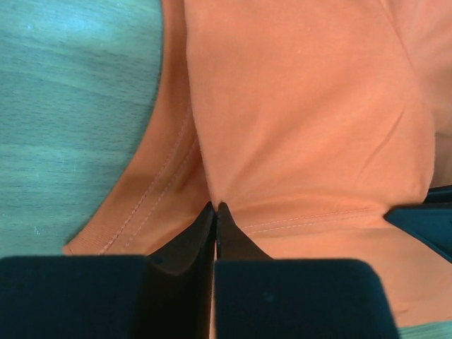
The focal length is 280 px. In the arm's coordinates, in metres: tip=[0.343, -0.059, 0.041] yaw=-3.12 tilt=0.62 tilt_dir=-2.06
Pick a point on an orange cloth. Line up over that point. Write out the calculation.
Orange cloth: pixel (309, 102)
Spot straight below the gripper: (205, 191)
Offset right in the image: about 0.066 m
Offset up in the image: about 0.052 m
Image right, in the arm's axes = (cos(yaw), sin(yaw)) = (cos(-3.12), sin(-3.12)) = (-1.000, -0.022)
Image up, in the arm's axes = (-sin(yaw), cos(yaw)) = (0.022, -1.000)
Move = offset right * image right + offset up * image up = 0.066 * (-1.000, -0.022) + 0.052 * (0.022, -1.000) = (-0.065, -0.053) m
Target = tip + move = (0.343, -0.059) + (-0.065, -0.053) = (0.278, -0.112) m
Length of the move = sqrt((-0.065)^2 + (-0.053)^2) = 0.084 m
Already lined up (within 0.02 m)? 0.084 >= 0.02, so no
